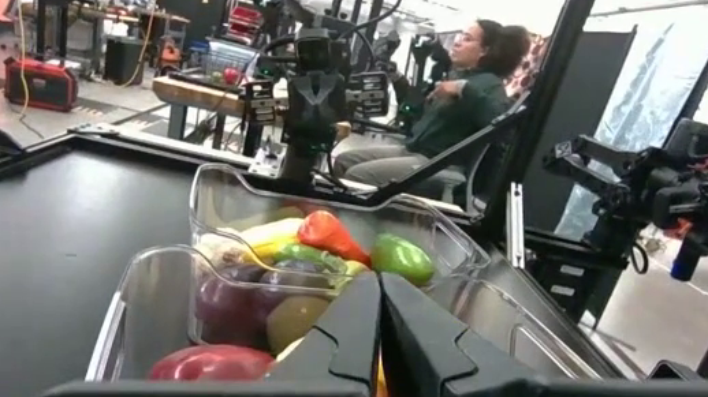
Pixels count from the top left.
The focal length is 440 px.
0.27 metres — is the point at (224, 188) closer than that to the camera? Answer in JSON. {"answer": false}
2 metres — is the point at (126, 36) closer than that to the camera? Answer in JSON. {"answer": false}
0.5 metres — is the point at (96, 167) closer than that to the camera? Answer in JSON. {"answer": false}
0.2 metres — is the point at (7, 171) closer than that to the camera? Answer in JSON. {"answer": false}
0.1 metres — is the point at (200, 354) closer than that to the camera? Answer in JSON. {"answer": false}
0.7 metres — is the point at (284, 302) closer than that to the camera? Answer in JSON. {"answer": true}
